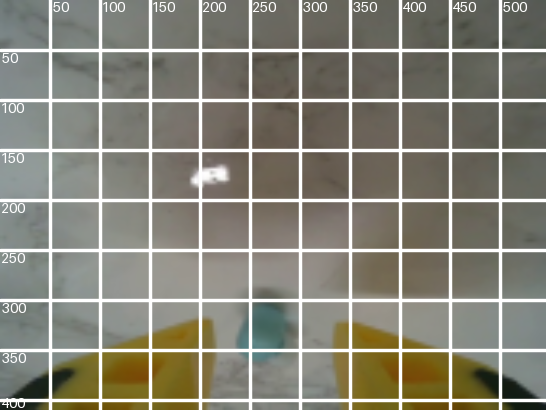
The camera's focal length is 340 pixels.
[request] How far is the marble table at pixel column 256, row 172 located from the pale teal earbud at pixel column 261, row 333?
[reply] About 5.3 centimetres, straight-line.
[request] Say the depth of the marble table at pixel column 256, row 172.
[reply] Estimated at 8.5 centimetres.
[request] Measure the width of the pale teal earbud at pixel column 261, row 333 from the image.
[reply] Somewhere near 1.5 centimetres.
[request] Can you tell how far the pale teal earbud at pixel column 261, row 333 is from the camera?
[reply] 10.6 centimetres, roughly.
